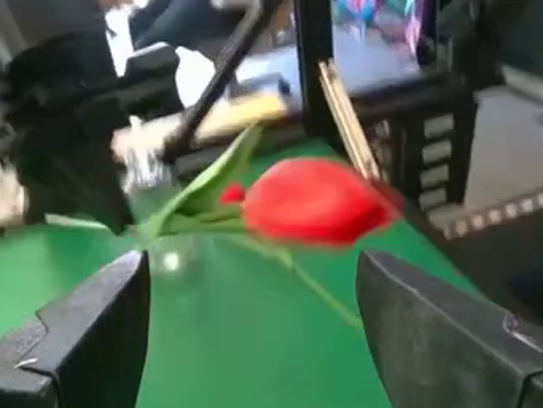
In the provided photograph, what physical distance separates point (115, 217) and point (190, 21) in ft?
6.308

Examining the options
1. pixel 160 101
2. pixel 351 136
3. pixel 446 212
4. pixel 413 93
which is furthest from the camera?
pixel 446 212

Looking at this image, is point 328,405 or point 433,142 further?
point 433,142

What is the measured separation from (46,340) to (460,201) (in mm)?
832

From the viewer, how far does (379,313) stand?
0.317 ft

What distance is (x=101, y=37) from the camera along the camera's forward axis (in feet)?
0.933

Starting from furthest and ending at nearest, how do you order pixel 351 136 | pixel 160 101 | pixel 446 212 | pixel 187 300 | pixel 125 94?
pixel 446 212 → pixel 351 136 → pixel 187 300 → pixel 160 101 → pixel 125 94

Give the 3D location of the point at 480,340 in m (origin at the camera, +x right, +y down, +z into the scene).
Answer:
(0.026, 0.017, 0.071)

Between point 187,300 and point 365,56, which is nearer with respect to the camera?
point 187,300

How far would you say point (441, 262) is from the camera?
494 millimetres

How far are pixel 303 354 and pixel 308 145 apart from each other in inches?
12.87

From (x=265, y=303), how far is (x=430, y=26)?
8.669ft

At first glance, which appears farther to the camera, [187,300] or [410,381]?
[187,300]

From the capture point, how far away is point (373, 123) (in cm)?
71.5

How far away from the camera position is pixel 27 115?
0.283 meters

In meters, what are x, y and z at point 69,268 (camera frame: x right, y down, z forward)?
(-0.217, 0.069, 0.534)

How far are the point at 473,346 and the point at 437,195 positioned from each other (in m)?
0.775

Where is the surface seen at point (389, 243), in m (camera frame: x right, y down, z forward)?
(0.112, 0.037, 0.521)

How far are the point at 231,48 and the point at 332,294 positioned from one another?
0.299 metres

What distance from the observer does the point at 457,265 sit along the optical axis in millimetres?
489

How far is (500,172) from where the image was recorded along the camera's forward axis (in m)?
2.013

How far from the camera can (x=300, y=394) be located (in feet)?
1.296

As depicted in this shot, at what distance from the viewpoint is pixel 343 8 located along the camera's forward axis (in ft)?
10.987
